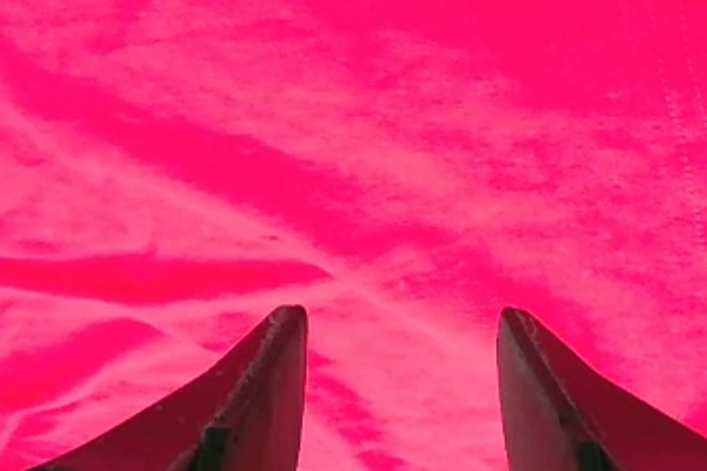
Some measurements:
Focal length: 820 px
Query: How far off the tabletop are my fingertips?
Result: I'd estimate 70 millimeters.
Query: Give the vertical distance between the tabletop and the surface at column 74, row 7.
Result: Its height is 0 millimeters.
